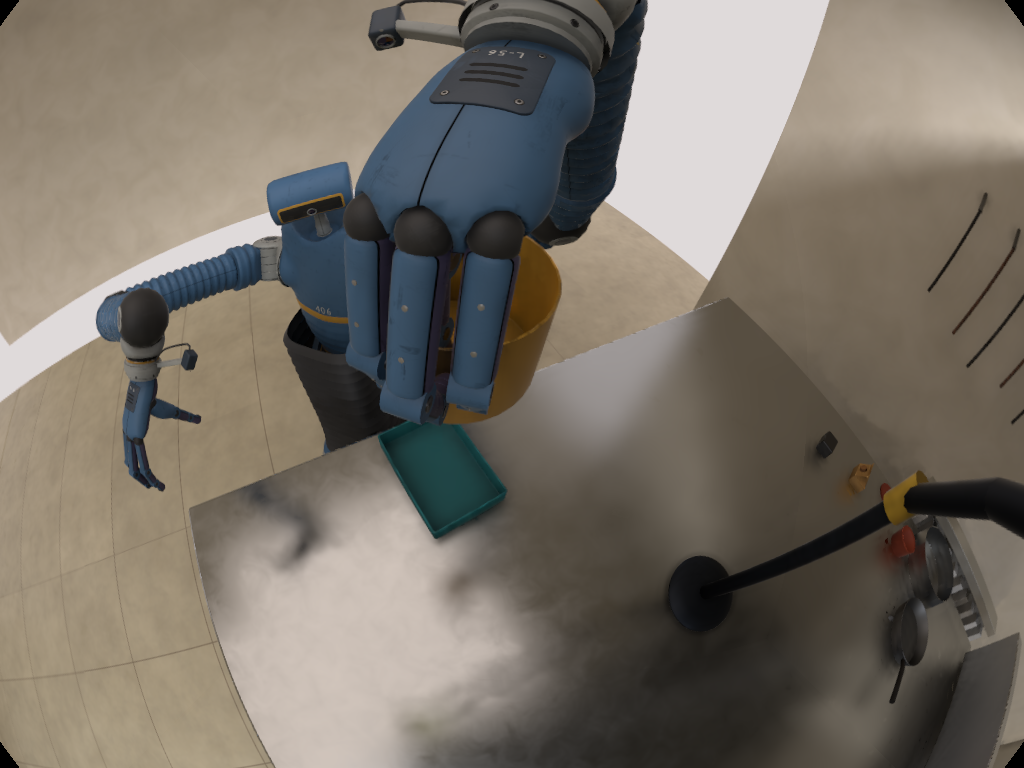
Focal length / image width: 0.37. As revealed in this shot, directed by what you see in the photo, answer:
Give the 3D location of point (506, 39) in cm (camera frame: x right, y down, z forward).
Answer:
(-0.2, -13.2, 10.2)

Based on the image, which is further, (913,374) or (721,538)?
(913,374)

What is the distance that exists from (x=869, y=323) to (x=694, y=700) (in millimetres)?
1670

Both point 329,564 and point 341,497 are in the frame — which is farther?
point 341,497

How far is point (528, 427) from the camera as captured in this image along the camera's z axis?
929mm

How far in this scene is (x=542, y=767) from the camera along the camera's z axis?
0.445 m

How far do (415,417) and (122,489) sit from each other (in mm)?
2580

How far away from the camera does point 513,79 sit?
93 mm

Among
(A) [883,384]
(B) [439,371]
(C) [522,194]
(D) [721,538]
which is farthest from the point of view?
(A) [883,384]

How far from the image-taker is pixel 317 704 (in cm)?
46.1

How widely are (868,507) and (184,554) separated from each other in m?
2.960

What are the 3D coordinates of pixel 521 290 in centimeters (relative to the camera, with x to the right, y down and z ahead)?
(0.7, -6.9, 27.1)

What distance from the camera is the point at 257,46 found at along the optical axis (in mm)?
1796

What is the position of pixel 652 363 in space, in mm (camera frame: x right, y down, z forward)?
(446, -65, 1137)

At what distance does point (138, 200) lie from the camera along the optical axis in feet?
6.728

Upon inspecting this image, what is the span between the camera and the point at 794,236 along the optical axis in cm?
134.9

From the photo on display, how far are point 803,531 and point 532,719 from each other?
0.898 metres

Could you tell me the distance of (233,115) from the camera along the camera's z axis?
217.0cm

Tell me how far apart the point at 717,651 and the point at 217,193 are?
4.714 metres

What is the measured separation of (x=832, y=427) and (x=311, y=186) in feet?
6.093

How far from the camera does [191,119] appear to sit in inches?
75.40

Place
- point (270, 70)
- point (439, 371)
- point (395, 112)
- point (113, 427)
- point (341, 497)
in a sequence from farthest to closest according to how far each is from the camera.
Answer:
point (395, 112) > point (270, 70) > point (113, 427) > point (341, 497) > point (439, 371)

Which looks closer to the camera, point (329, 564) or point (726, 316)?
point (329, 564)
